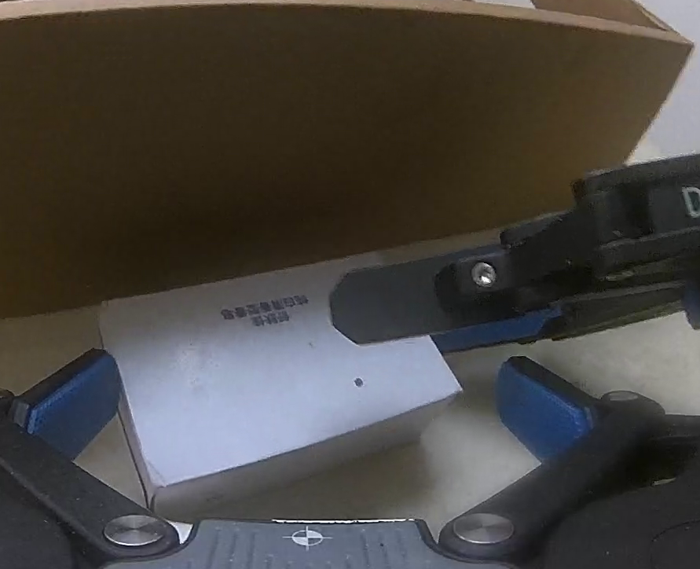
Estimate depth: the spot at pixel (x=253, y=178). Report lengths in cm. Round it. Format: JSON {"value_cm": 18}
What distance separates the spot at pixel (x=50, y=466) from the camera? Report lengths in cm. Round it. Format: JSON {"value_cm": 7}
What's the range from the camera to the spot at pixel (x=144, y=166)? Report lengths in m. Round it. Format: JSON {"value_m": 0.16}
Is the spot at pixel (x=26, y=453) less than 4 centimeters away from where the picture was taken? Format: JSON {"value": false}
